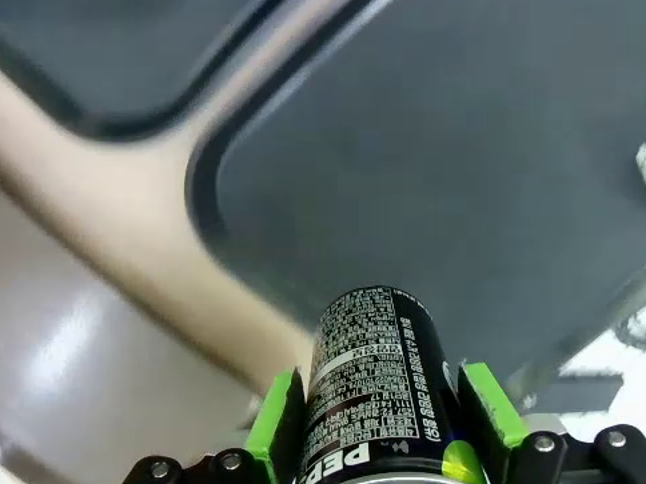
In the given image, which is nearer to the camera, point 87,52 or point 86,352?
point 87,52

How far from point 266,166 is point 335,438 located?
0.555ft

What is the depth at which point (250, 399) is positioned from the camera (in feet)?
1.055

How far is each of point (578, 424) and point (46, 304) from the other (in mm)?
612

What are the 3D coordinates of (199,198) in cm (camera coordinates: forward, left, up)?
(25.2, 6.6, 2.4)

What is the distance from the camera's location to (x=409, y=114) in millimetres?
237

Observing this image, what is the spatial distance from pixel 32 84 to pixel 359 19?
0.179 metres

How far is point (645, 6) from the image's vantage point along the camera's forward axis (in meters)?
0.204

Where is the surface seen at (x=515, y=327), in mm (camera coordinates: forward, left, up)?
(296, -126, -56)

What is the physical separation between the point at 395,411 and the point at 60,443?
372 millimetres

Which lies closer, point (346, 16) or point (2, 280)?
point (346, 16)

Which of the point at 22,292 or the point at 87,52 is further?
the point at 22,292

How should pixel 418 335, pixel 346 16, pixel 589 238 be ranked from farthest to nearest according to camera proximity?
pixel 589 238 > pixel 346 16 > pixel 418 335

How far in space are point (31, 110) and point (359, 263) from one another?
0.212m

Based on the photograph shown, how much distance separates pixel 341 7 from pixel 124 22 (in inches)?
4.31

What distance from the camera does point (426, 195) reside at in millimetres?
256

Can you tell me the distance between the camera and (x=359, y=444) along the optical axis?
10.2 centimetres

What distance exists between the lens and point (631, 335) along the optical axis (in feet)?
1.550

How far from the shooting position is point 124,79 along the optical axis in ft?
0.749

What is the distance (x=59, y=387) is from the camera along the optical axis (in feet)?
1.057

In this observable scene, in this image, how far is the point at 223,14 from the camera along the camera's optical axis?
21.6 cm

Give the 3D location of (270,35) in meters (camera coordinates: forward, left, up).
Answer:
(0.221, 0.027, 0.101)

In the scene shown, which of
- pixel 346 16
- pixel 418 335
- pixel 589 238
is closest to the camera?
pixel 418 335
